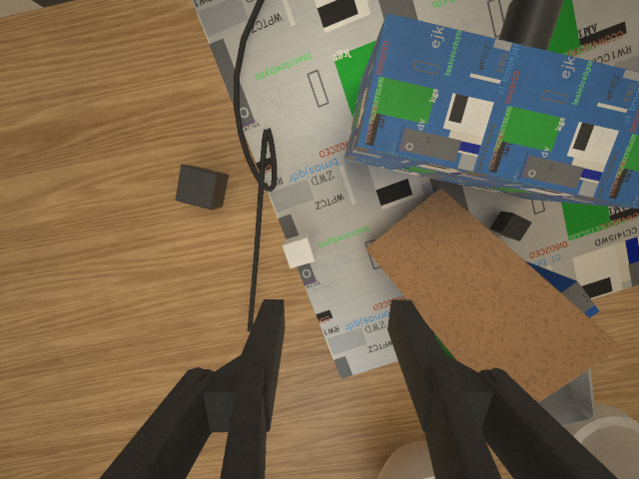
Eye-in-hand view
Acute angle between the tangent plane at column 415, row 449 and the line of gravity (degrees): 30
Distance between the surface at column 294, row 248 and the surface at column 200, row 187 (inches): 3.8
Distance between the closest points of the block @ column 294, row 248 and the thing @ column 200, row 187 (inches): 2.7
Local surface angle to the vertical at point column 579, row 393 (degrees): 0
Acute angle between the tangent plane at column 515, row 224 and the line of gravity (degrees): 90
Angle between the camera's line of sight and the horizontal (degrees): 79
